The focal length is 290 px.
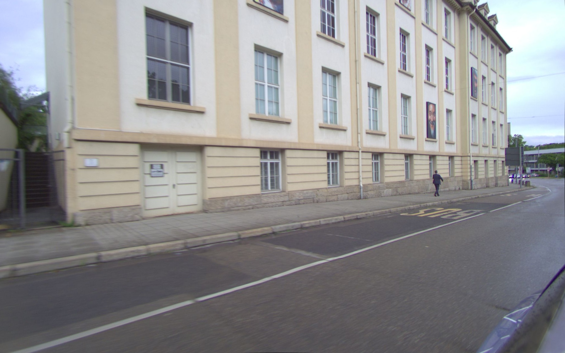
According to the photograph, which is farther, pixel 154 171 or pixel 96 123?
pixel 154 171

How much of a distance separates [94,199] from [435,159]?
25838mm

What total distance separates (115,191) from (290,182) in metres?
7.42

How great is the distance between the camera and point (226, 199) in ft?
37.6

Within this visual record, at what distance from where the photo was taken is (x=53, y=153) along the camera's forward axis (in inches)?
342

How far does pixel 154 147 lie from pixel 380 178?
585 inches

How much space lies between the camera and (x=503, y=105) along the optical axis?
3990 cm

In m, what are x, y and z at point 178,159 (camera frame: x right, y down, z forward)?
(-3.68, -0.47, 10.67)

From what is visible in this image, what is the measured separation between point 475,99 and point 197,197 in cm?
3207

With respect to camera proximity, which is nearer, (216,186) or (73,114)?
(73,114)

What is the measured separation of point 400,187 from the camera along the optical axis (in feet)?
68.4

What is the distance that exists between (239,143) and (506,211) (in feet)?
37.8

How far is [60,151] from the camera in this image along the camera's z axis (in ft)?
27.9

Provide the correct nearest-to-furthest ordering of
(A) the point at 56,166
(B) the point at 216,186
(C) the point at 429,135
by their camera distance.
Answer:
(A) the point at 56,166, (B) the point at 216,186, (C) the point at 429,135

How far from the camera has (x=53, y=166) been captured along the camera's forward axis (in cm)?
870

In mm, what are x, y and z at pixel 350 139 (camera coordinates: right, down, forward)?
(4236, -1896, 17242)

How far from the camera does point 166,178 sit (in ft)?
34.0

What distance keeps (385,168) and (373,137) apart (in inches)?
93.5

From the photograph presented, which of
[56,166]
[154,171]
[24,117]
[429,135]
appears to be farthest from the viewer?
[429,135]

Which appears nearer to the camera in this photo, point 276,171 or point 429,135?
point 276,171

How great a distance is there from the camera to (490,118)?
34.7m

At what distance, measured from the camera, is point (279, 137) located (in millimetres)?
13616

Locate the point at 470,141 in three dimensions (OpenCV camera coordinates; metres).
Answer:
(19.30, -3.07, 29.49)
